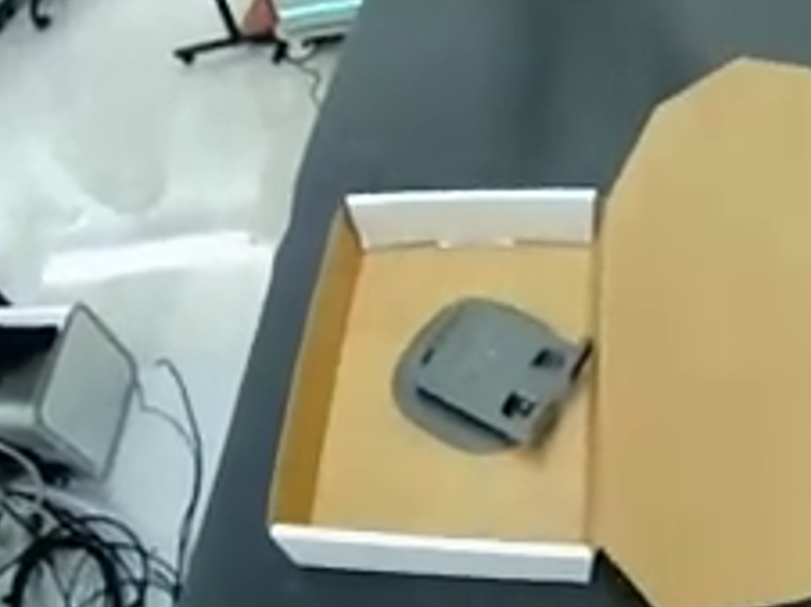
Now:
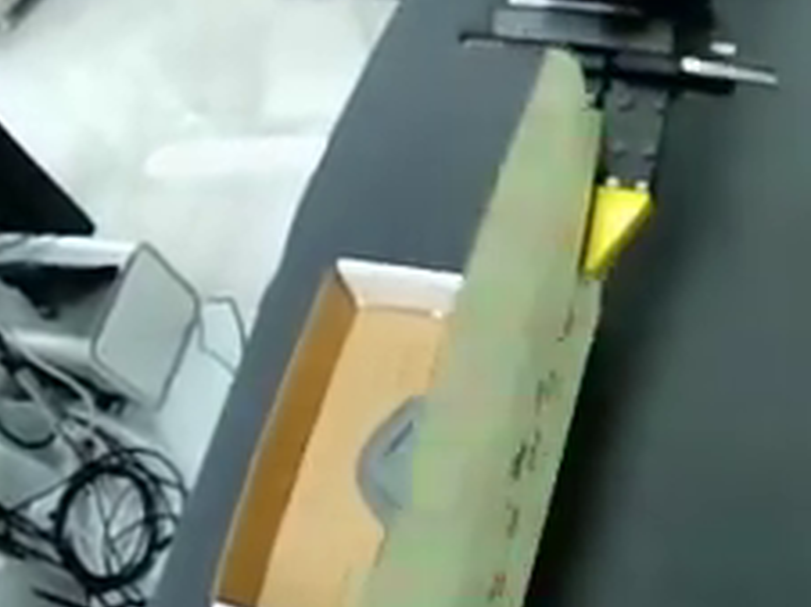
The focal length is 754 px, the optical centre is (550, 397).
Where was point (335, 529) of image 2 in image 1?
[387, 443]
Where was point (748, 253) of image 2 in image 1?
hidden
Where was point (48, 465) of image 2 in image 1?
out of view
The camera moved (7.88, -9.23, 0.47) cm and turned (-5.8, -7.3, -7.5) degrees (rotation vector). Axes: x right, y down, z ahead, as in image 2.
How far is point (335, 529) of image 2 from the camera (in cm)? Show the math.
Match in image 1: (387, 443)
Lens distortion: too large to triangulate
Depth by eye ~ 38.1 cm
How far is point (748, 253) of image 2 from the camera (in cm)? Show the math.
Match in image 1: hidden, so can't triangulate
Depth by eye ~ 41.9 cm
